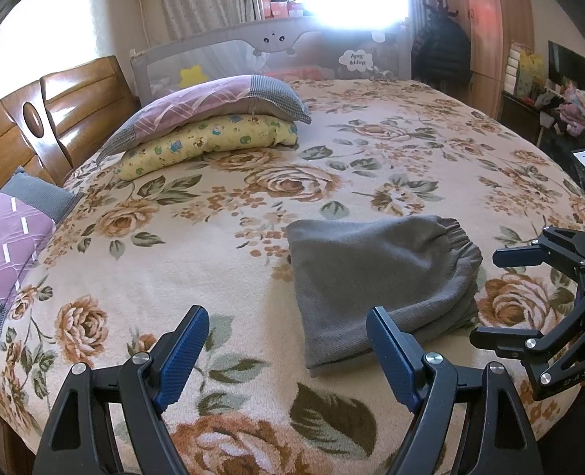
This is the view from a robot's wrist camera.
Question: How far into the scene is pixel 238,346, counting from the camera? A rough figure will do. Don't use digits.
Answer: two hundred twenty-six millimetres

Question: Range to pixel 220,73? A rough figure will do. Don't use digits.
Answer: one thousand two hundred sixty-three millimetres

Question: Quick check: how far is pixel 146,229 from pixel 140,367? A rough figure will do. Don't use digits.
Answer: three hundred ninety-nine millimetres

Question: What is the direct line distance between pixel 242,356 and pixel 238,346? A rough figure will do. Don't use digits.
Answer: thirteen millimetres

